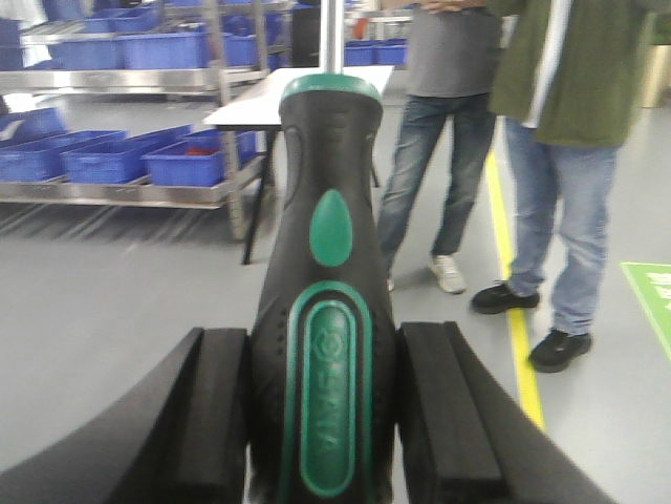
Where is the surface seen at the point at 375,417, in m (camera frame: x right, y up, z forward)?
(0.010, -0.035, 0.097)

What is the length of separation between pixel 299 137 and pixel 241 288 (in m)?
2.13

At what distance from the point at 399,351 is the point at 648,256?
101.86 inches

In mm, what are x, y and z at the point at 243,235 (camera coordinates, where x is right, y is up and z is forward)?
(-408, -32, 2613)

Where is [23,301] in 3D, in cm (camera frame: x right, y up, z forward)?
(-127.4, -30.6, 221.0)

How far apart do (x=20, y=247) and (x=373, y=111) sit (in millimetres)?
2988

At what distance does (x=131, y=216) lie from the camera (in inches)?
115.71

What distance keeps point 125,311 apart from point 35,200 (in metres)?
0.87

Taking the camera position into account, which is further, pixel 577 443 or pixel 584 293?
pixel 584 293

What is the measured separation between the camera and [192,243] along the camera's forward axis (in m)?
2.60

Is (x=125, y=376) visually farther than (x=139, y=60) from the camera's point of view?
No

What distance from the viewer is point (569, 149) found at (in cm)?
146.5

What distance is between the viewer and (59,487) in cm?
6.3

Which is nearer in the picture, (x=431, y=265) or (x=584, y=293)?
(x=584, y=293)

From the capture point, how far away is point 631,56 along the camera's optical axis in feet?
4.27

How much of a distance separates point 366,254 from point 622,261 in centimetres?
248.7

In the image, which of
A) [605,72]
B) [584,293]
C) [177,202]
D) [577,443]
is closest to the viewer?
[605,72]

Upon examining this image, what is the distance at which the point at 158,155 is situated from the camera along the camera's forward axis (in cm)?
233.5

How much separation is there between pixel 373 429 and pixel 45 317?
2.33 meters

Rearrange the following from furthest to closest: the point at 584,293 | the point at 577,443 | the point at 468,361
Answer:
the point at 584,293
the point at 577,443
the point at 468,361

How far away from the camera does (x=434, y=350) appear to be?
0.10 meters

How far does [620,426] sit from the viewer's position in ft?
4.90

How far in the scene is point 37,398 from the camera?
169.3 centimetres
